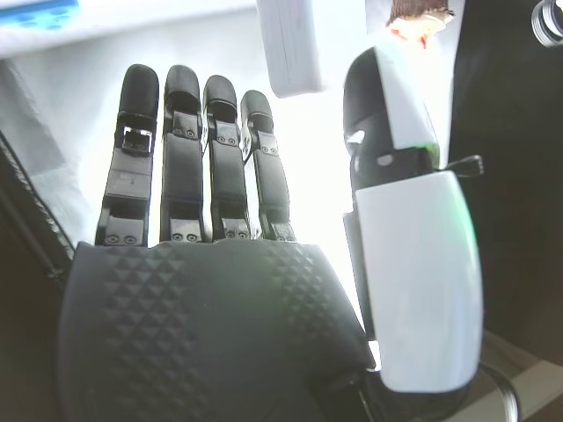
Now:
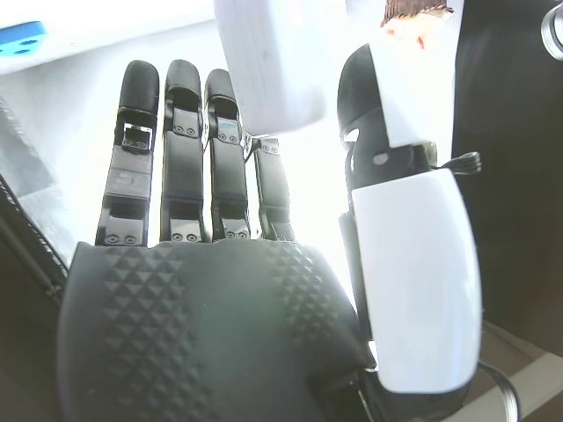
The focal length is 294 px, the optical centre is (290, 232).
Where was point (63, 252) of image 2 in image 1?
[70, 233]
